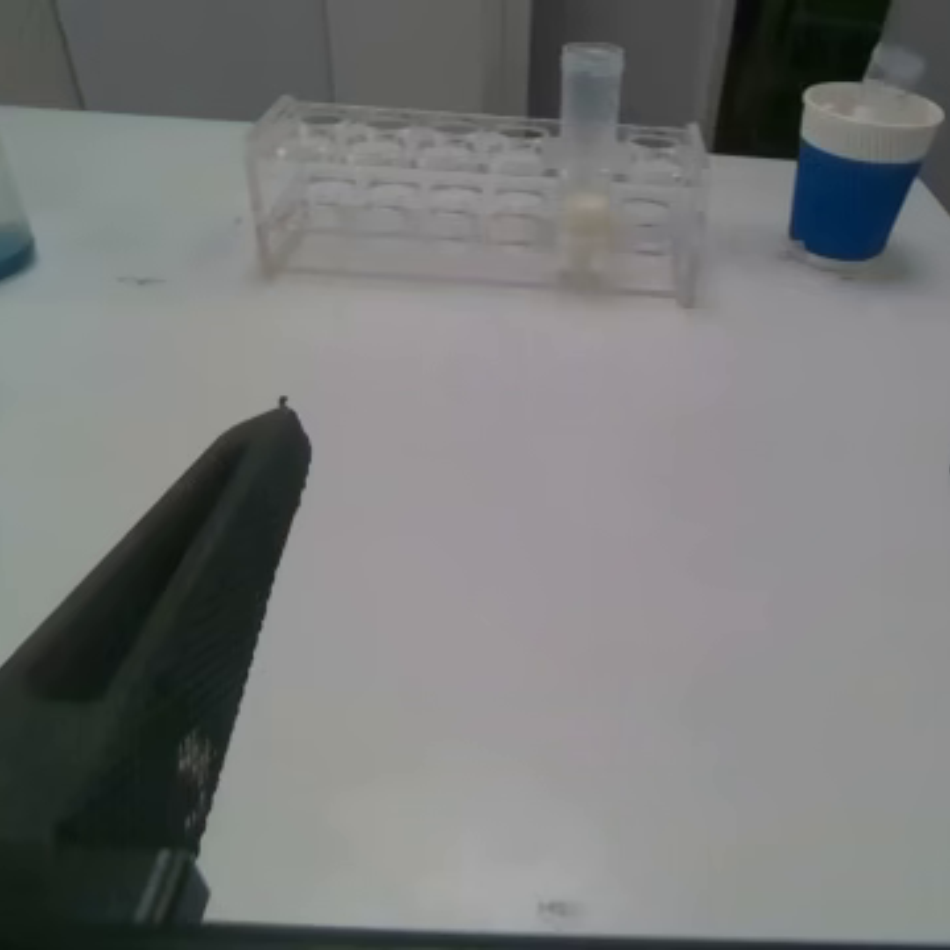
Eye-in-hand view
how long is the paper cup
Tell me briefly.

The true length of the paper cup, not its pixel size, is 100 mm.

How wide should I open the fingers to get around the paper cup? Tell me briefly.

The estimated width of the paper cup is 63 mm.

